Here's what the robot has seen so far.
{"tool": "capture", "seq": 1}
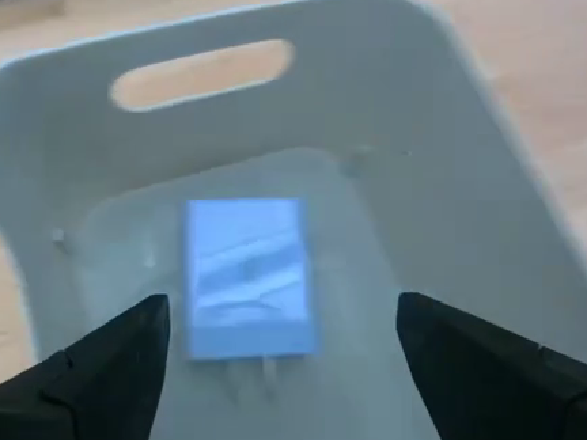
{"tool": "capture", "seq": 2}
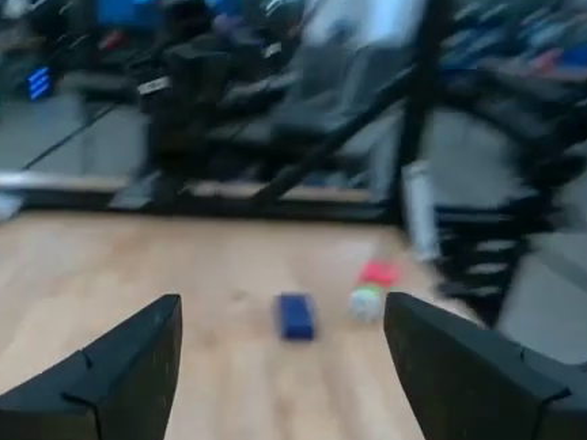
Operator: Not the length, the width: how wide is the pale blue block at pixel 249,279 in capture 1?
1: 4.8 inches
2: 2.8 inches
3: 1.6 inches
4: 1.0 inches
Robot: 3
